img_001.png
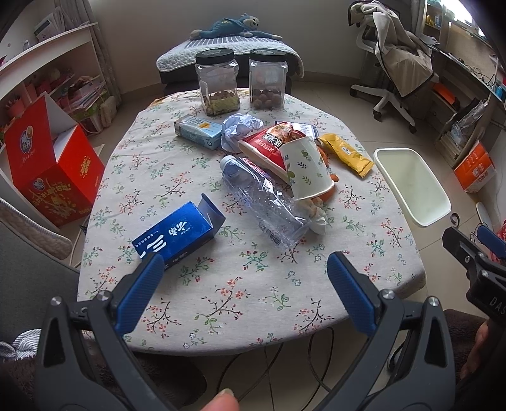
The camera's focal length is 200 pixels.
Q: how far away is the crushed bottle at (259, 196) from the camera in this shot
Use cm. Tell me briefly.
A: Roughly 26 centimeters.
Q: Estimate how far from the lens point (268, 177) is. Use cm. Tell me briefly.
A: It's 27 centimeters away.
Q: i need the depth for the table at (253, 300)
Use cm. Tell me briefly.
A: It's about 23 centimeters away.
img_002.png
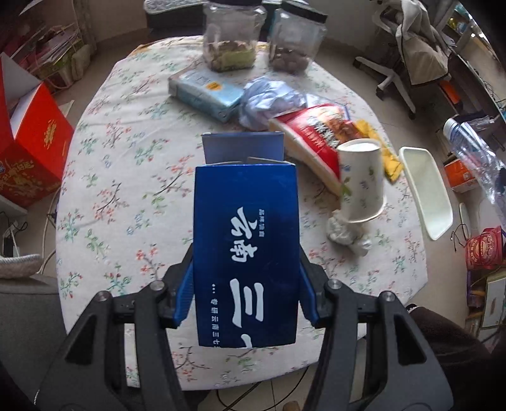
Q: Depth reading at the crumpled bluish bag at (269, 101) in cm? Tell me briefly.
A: Approximately 22 centimeters.
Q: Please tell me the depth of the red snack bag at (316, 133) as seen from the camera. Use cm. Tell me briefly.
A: About 21 centimeters.
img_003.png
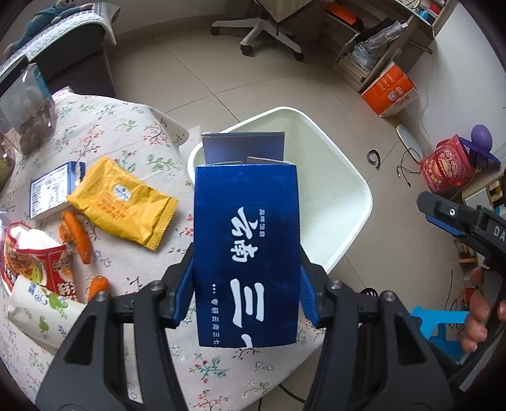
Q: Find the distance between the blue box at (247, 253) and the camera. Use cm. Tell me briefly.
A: It's 9 centimeters away.
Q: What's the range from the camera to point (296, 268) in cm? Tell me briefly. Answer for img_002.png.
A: Point (296, 268) sits about 9 centimeters away.
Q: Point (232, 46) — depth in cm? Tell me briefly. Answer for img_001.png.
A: Its depth is about 58 centimeters.
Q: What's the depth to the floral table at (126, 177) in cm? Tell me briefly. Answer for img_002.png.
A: It's roughly 22 centimeters from the lens.
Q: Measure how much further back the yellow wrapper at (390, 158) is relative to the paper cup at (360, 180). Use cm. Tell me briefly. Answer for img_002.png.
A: About 12 centimeters further away.
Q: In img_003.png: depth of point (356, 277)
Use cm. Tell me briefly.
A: It's 50 centimeters away.
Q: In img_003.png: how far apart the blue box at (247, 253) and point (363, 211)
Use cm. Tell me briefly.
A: Straight line: 25 centimeters.
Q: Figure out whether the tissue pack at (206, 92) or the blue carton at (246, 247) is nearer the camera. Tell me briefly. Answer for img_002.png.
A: Should be the blue carton.
